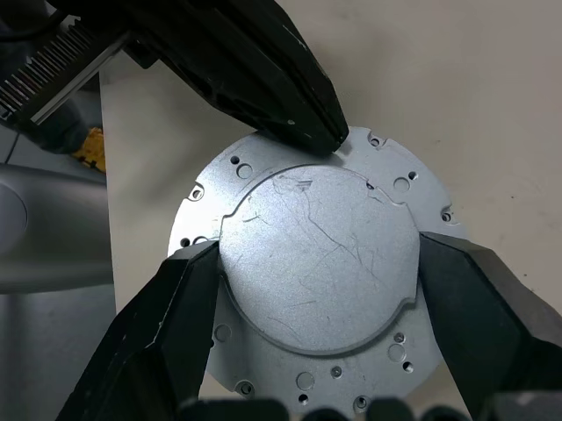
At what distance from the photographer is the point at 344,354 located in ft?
0.302

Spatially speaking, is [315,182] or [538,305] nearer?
[538,305]

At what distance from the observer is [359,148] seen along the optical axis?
0.345 ft

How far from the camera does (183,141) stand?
0.162 metres

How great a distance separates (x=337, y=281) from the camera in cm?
9.4

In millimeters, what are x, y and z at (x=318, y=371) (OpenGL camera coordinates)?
(11, -43, -91)

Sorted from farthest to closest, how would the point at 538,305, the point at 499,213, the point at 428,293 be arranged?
the point at 499,213 > the point at 428,293 > the point at 538,305

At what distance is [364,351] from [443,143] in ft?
0.348

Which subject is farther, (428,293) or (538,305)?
(428,293)

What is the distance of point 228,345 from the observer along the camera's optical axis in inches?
3.76

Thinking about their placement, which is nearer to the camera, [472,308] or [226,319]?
[472,308]

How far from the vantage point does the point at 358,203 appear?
0.100 metres

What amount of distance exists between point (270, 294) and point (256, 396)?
0.089ft

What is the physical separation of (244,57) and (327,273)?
6.2 cm

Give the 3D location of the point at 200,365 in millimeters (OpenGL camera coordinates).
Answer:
(-17, -36, -79)

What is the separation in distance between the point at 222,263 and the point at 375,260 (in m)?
0.043

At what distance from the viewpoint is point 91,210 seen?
28.8cm

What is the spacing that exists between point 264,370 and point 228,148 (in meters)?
0.067

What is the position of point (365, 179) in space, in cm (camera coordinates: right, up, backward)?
(2.6, 0.9, -10.1)

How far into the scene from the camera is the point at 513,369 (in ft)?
0.201

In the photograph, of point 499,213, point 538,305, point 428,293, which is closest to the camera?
point 538,305

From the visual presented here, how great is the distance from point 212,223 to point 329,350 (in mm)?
49

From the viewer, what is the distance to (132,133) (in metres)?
0.166
